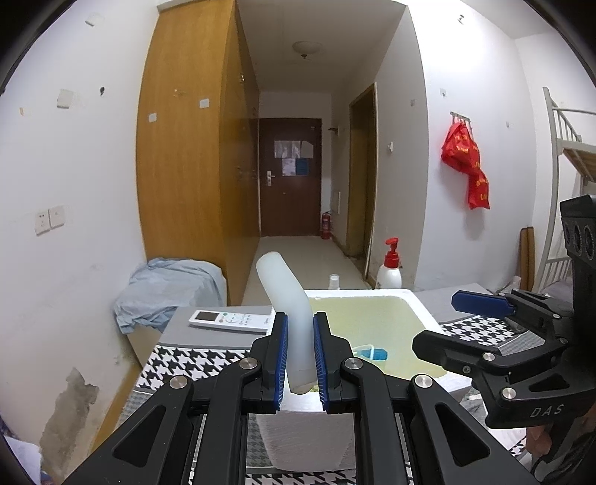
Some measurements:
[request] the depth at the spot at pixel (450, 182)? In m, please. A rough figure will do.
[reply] Its depth is about 1.22 meters.
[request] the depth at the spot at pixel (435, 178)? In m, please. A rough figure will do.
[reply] Its depth is about 1.21 meters.
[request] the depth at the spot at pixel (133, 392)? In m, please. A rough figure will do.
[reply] Its depth is about 0.26 meters.
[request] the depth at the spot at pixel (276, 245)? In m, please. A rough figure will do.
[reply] Its depth is about 3.49 meters.
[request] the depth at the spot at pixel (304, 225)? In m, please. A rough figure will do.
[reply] Its depth is about 3.95 meters.
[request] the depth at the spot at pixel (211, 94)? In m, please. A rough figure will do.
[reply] Its depth is about 1.02 meters.
